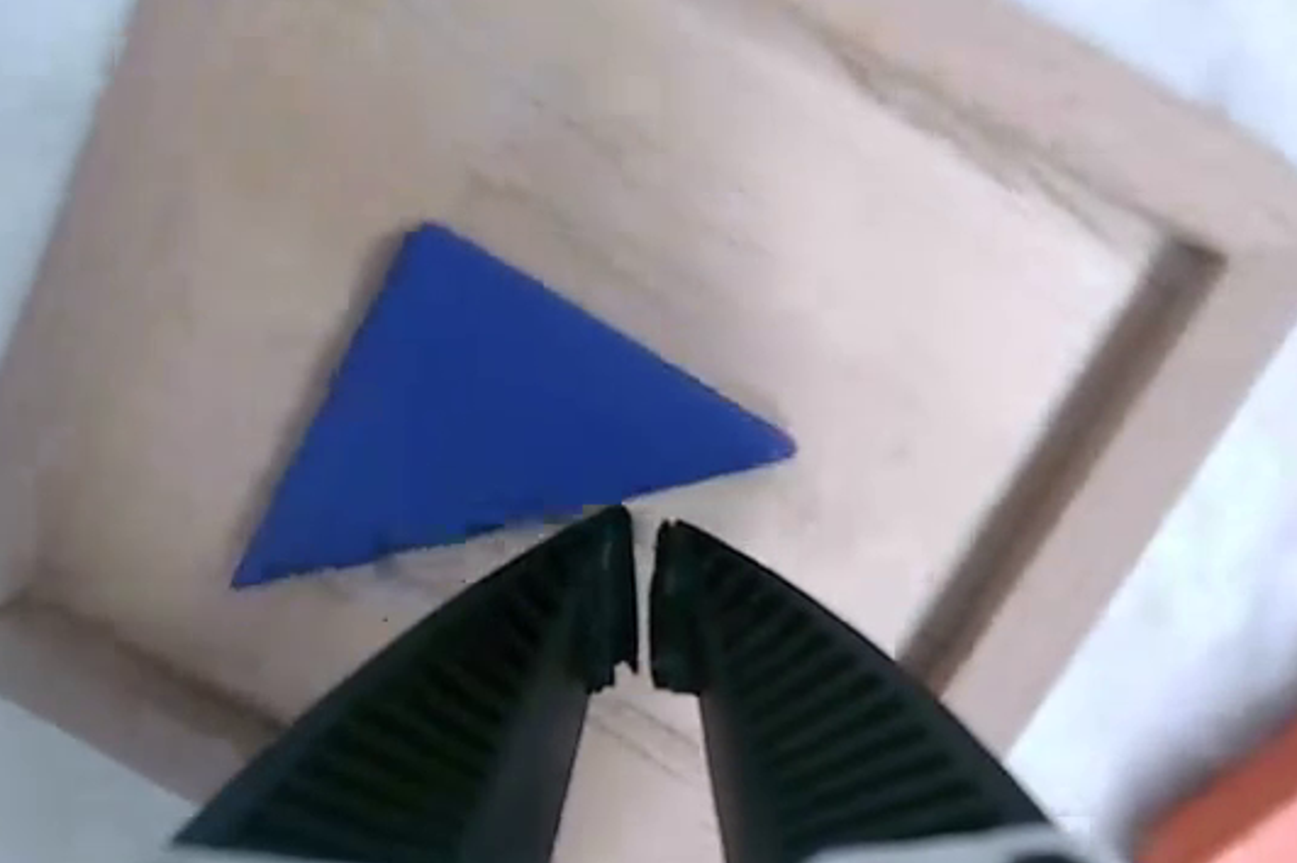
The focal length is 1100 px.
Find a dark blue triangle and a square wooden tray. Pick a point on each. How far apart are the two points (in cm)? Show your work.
Dark blue triangle: pixel (493, 425), depth ≈ 12.4 cm
Square wooden tray: pixel (1027, 242), depth ≈ 11.7 cm
Gap in the image plane ≈ 6.1 cm
Depth gap = 12.4 - 11.7 = 0.7 cm
Straight-line distance = √(gap in the image plane² + depth gap²) = √(6.1² + 0.7²) = 6.1 cm
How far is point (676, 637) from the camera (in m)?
0.115
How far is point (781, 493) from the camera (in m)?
0.124
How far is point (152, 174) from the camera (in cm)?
12.1
